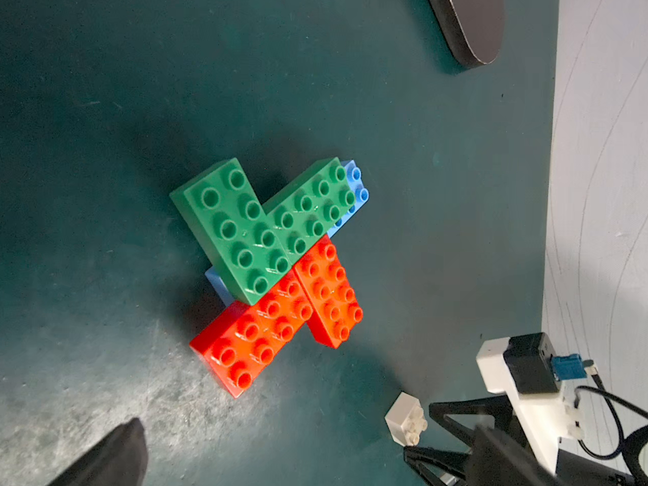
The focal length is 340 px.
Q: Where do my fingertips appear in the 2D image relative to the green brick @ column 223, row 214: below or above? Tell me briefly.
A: The fingertips appear below the green brick @ column 223, row 214 in the 2D image.
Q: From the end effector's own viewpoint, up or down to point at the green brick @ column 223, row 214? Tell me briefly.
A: Direction: up.
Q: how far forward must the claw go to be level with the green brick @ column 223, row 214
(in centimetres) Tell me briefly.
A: Something like 8.7 centimeters.
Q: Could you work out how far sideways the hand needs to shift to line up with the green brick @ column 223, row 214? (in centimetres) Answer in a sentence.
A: That's 4.0 centimeters to the left.
